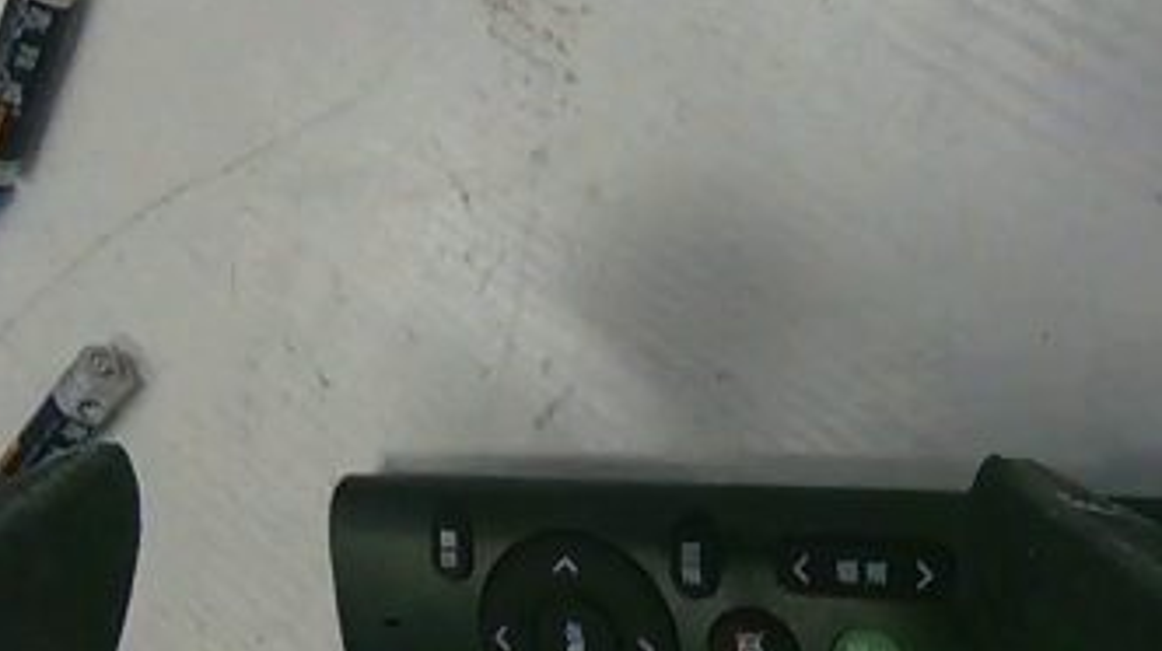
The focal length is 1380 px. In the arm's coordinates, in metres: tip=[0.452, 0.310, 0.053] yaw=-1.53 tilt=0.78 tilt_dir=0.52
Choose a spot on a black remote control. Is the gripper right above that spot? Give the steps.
Black remote control: pixel (778, 631)
Going straight down, the gripper lands at: (681, 395)
Error right in the picture ≈ 0.018 m
Error up in the picture ≈ -0.025 m
Picture right, in the arm's axes = (cos(yaw), sin(yaw)) = (cos(-1.53), sin(-1.53)) = (0.041, -0.999)
Picture up, in the arm's axes = (-sin(yaw), cos(yaw)) = (0.999, 0.041)
Move = error right × picture right + error up × picture up = 0.018 × (0.041, -0.999) + (-0.025) × (0.999, 0.041) = (-0.024, -0.019) m
Target = tip + move = (0.452, 0.310) + (-0.024, -0.019) = (0.428, 0.291) m
Length of the move = √((-0.024)² + (-0.019)²) = 0.031 m
Lined up (within 0.02 m)? 0.031 ≥ 0.02, so no
